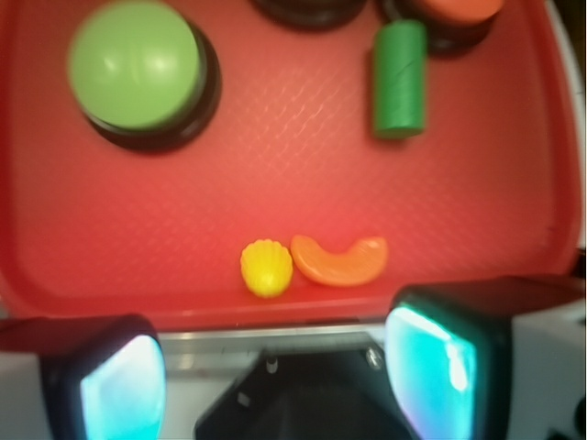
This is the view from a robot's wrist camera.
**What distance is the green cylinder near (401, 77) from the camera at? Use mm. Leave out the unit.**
165

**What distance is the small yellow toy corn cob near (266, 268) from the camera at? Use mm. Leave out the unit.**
162

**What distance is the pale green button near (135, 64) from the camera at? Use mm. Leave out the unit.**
148

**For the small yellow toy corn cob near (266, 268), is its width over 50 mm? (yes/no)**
No

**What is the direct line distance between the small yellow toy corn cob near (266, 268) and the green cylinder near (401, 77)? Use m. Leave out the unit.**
0.130

